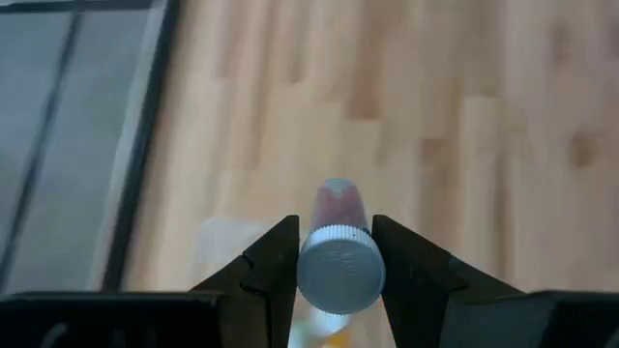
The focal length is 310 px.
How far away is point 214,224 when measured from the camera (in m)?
0.357

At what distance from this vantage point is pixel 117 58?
1526 millimetres

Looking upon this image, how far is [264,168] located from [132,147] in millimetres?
169

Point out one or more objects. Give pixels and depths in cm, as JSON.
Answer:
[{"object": "reddish bottle", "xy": [337, 247], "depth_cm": 8.5}]

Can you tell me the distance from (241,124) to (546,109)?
33.2 cm

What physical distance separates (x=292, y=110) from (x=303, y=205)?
0.113m

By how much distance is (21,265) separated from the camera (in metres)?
1.387

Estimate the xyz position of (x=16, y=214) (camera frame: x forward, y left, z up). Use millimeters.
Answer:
(1452, 1380, -177)

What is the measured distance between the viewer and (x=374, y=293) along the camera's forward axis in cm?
8.8

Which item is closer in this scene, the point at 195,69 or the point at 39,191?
the point at 195,69

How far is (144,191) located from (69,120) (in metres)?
1.512

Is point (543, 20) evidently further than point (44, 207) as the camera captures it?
No

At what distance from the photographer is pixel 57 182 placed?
144.2cm

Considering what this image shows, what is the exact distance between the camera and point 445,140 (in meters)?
0.330

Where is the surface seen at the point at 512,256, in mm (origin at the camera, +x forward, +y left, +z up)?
(297, -192, -77)

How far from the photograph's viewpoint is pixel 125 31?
1553 millimetres

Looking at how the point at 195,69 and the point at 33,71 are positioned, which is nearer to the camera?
the point at 195,69

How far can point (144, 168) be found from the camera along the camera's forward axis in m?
0.388
